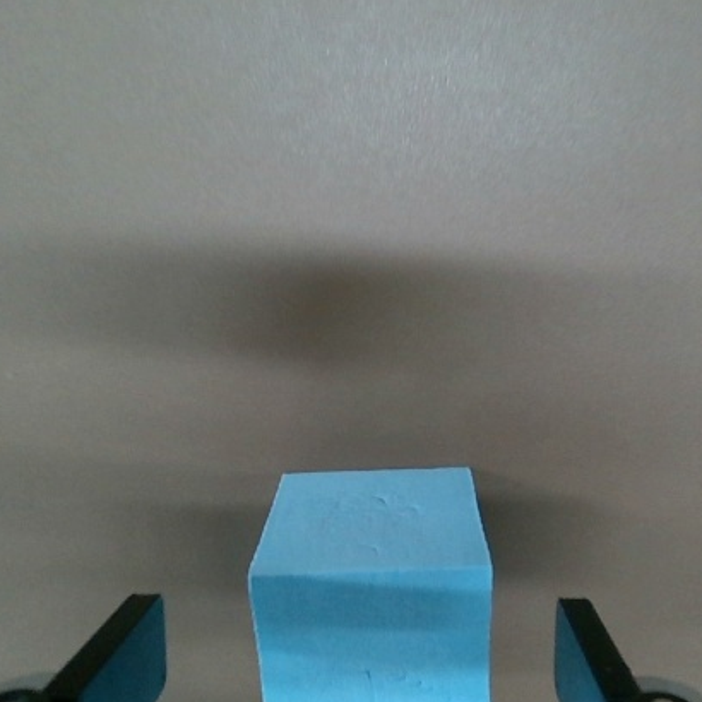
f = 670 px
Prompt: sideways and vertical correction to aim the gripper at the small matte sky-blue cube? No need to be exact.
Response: Right 0.00 m, then up 0.01 m.

